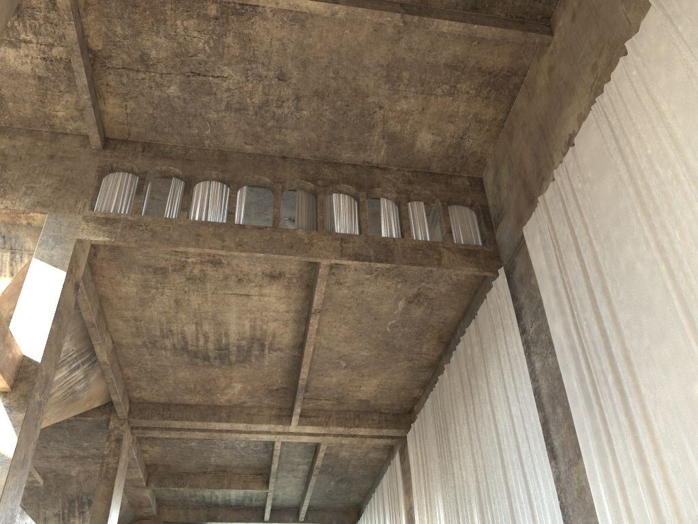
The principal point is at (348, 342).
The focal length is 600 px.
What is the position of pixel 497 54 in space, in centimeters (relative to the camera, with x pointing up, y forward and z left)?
(526, 1093, -272)

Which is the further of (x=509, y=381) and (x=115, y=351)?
(x=115, y=351)

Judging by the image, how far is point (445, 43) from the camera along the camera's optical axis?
422 inches

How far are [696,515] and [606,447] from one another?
1.60 meters

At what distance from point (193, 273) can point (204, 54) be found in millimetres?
4107

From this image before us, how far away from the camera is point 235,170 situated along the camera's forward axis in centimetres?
1219

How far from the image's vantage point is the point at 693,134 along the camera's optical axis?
6504 millimetres

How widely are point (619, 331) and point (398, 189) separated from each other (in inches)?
252

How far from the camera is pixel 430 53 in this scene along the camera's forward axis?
10873 millimetres

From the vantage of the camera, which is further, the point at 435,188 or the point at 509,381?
the point at 435,188

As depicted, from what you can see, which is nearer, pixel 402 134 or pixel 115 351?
pixel 402 134

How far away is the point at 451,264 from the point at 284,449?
10563 millimetres

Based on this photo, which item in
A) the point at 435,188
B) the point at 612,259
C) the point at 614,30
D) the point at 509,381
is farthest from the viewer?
the point at 435,188

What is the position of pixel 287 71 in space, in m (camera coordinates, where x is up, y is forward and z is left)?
(5.01, 11.08, 1.13)

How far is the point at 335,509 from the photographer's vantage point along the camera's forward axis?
25.4 m

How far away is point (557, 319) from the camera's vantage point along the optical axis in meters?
9.25

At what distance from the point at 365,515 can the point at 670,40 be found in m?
19.3

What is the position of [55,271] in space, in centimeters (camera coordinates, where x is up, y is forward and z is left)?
(122, 1016, 498)

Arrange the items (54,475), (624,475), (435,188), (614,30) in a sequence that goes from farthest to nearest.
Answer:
(54,475) > (435,188) > (614,30) > (624,475)

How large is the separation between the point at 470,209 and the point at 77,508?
52.8ft

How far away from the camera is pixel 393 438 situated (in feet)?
60.2

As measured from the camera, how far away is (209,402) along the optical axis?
56.1ft

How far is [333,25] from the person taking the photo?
34.1ft
